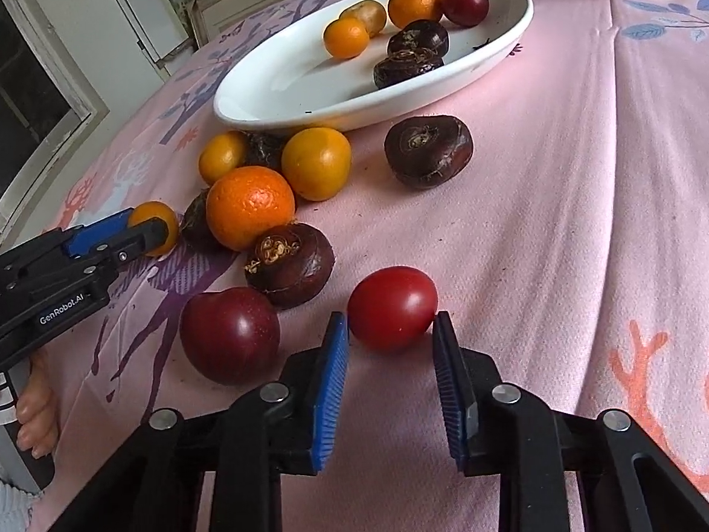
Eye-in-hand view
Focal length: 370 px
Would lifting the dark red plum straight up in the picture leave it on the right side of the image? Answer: no
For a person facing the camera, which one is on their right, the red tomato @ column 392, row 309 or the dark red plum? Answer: the dark red plum
